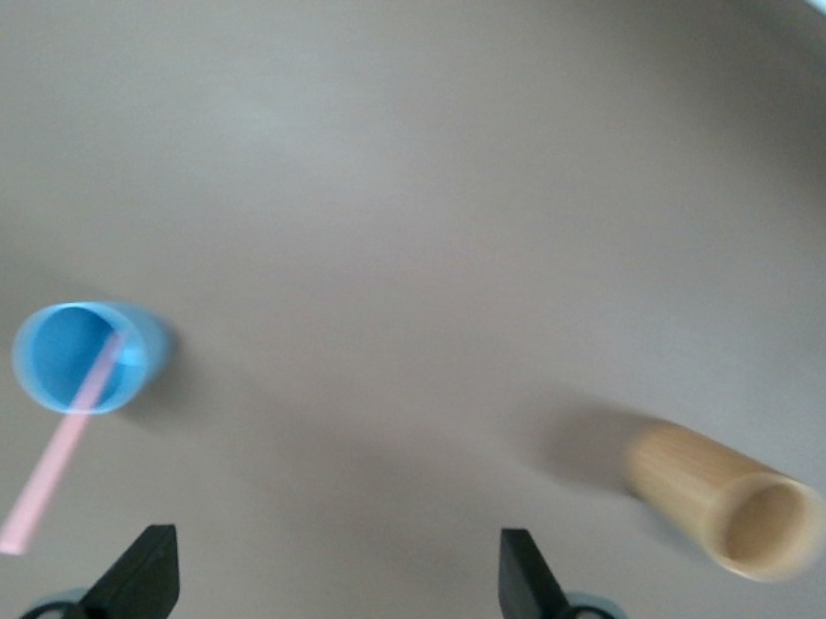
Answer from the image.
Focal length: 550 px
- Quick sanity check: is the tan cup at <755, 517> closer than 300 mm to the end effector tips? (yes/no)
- No
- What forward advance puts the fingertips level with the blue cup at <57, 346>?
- 257 mm
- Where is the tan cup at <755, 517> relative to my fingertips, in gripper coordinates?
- Right by 317 mm; down by 114 mm; forward by 261 mm
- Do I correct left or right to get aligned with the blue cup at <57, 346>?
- Left
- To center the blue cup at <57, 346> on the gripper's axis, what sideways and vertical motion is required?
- Left by 233 mm; up by 27 mm
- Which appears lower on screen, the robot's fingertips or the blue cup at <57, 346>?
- The robot's fingertips
